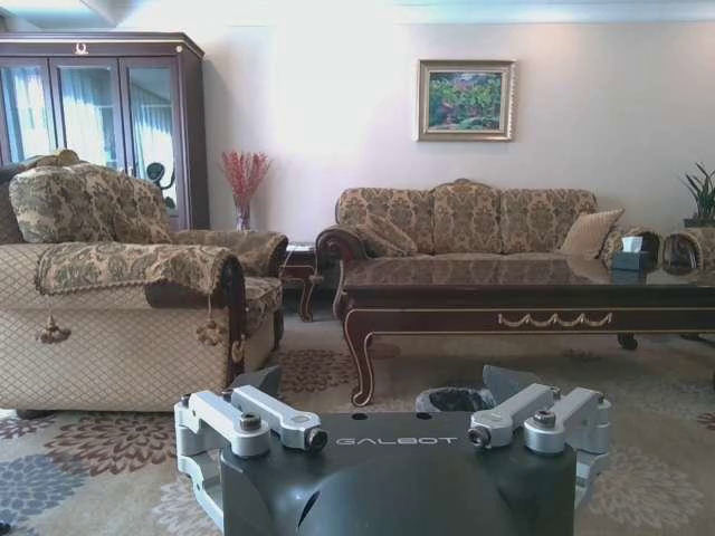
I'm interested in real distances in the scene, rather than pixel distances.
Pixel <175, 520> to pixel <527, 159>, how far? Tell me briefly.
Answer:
Straight-line distance, pixel <175, 520> to pixel <527, 159>: 3.57m.
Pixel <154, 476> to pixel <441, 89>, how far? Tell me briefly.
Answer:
Straight-line distance, pixel <154, 476> to pixel <441, 89>: 3.39m.
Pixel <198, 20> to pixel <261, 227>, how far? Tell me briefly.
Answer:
Straight-line distance, pixel <198, 20> to pixel <261, 227>: 1.76m.
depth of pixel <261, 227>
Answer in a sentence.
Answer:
Judging by eye, pixel <261, 227> is 3.69m from the camera.
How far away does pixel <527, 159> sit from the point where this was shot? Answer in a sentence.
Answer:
The estimated depth of pixel <527, 159> from the camera is 3.70m.
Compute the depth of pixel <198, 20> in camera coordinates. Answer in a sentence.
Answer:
Pixel <198, 20> appears at a camera distance of 3.57m.
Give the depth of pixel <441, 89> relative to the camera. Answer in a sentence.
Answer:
Pixel <441, 89> sits 3.62m from the camera.
